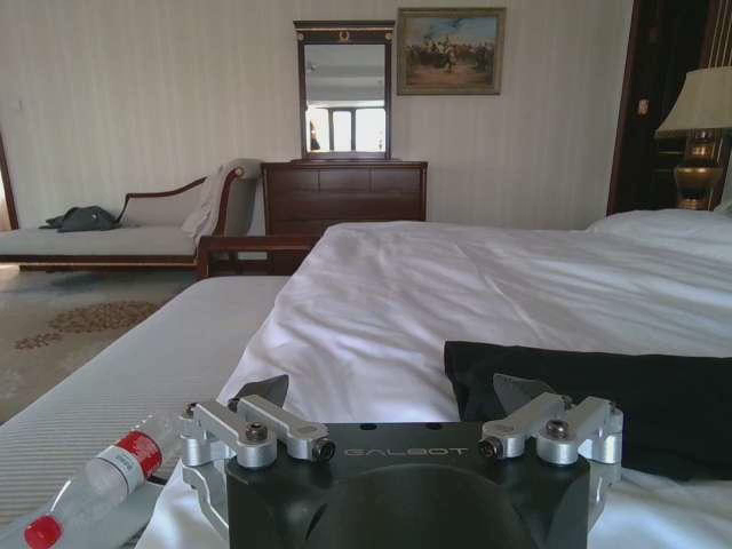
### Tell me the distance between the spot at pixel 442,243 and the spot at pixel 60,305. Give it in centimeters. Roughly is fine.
268

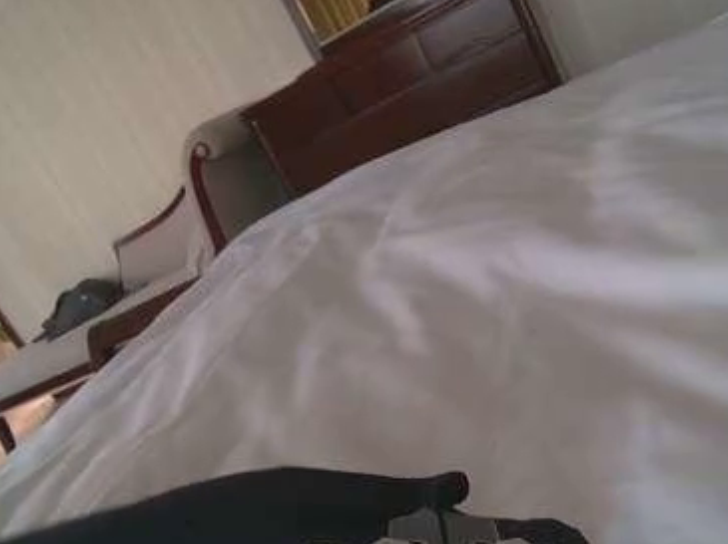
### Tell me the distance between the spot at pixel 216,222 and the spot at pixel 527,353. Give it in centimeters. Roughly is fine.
271

